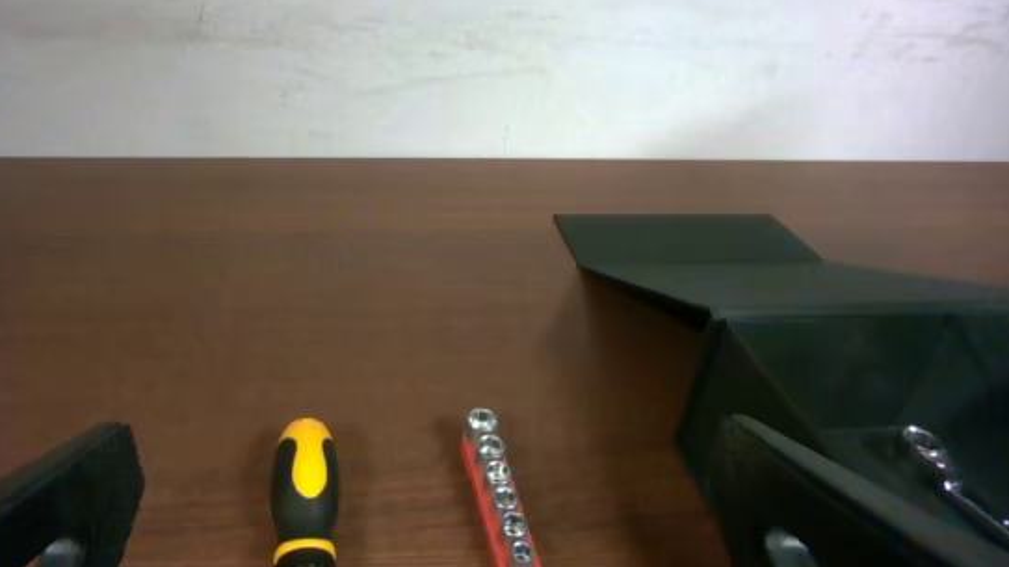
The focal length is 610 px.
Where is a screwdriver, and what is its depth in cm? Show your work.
Location: (305, 478)
Edges: (272, 494), (339, 494)
Apparent size = 339 - 272 = 67 px
Real size ~ 2.8 cm
Depth = focal length * real size / apparent size = 610 * 2.8 / 67 = 25.5 cm
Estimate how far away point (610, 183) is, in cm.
59.5
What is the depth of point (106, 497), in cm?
8.6
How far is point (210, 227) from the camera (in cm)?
48.5
